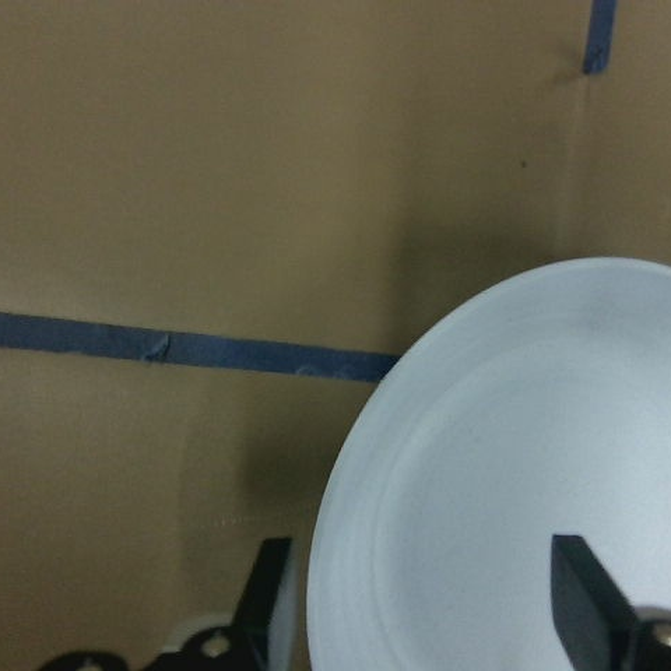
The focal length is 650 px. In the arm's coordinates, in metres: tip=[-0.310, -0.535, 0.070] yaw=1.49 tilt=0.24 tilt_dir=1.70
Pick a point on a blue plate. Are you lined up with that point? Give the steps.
Blue plate: at (379, 460)
Where the gripper would land: (370, 504)
Gap right in the image ≈ 0.003 m
Gap up in the image ≈ 0.015 m
Image right, in the arm's axes = (cos(yaw), sin(yaw)) = (cos(1.49), sin(1.49)) = (0.081, 0.997)
Image up, in the arm's axes = (-sin(yaw), cos(yaw)) = (-0.997, 0.081)
Move = gap right × image right + gap up × image up = 0.003 × (0.081, 0.997) + 0.015 × (-0.997, 0.081) = (-0.015, 0.004) m
Target = tip + move = (-0.310, -0.535) + (-0.015, 0.004) = (-0.325, -0.531) m
Distance to move = √((-0.015)² + 0.004²) = 0.016 m
Lined up (within 0.02 m)? 0.016 < 0.02, so yes
